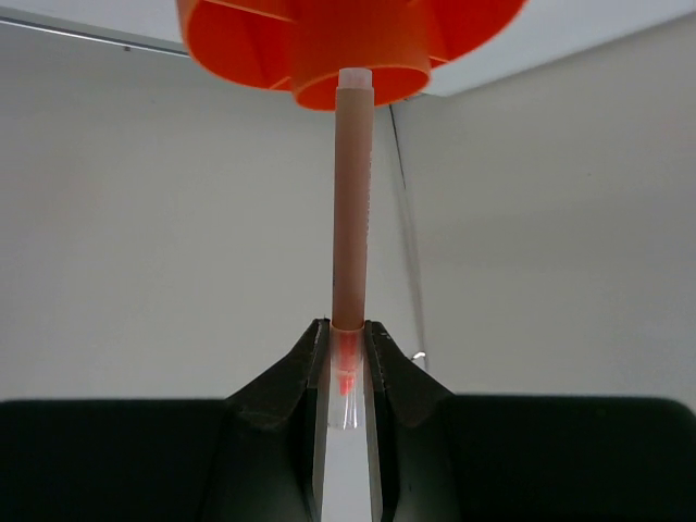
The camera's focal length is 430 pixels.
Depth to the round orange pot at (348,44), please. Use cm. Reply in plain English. Measured from the camera, the round orange pot at (348,44) is 16.1 cm away.
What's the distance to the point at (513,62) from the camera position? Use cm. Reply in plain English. From the lens, the point at (513,62) is about 55.6 cm away.
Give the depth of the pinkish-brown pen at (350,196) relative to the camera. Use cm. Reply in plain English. Along the camera's viewing axis, the pinkish-brown pen at (350,196) is 11.8 cm out.
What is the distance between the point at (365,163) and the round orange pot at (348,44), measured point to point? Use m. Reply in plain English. The real-world distance between the point at (365,163) and the round orange pot at (348,44) is approximately 0.071 m.
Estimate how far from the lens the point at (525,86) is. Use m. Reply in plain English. Looking through the camera, the point at (525,86) is about 0.592 m away.
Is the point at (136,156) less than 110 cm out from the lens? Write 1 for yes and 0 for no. 1
